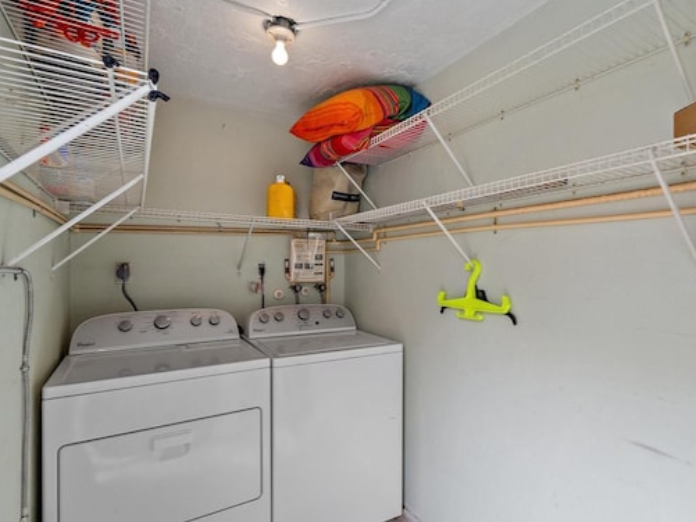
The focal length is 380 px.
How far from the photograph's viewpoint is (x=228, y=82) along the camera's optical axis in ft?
7.51

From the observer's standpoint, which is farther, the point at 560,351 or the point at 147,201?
the point at 147,201

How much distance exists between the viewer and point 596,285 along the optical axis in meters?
1.29

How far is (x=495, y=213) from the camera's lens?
1686 mm

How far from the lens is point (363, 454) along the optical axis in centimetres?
209

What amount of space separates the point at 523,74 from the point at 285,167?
1720 millimetres

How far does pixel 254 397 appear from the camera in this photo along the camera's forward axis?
185 cm

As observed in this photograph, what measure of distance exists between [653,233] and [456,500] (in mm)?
1585

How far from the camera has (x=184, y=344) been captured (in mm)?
2167

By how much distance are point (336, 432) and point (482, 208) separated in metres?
1.38

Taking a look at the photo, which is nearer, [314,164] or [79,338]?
[79,338]

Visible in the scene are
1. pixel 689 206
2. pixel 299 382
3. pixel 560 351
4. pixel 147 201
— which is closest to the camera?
pixel 689 206

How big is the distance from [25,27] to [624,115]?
1.80 metres

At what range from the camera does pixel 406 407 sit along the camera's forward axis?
2286mm

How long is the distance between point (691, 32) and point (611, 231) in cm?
61

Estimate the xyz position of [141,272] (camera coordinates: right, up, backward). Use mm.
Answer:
(-1237, -72, -2424)

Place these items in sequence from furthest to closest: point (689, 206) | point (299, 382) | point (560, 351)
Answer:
point (299, 382) > point (560, 351) > point (689, 206)

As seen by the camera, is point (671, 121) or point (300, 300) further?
point (300, 300)

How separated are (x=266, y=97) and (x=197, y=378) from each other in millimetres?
1719

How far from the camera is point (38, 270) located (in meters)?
1.51

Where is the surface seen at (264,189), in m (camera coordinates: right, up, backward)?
(-0.57, 0.50, -2.74)

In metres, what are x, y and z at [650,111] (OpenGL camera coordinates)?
(0.96, 0.47, -1.13)

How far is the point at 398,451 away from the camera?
2.19 m
